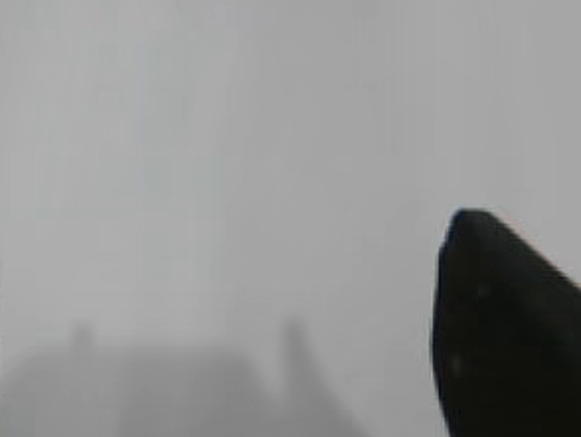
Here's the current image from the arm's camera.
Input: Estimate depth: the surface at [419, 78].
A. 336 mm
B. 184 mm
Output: A
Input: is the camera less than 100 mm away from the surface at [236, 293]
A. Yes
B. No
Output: B
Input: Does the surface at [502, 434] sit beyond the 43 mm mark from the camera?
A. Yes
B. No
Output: A
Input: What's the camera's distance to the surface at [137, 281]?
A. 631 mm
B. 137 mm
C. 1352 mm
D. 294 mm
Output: D
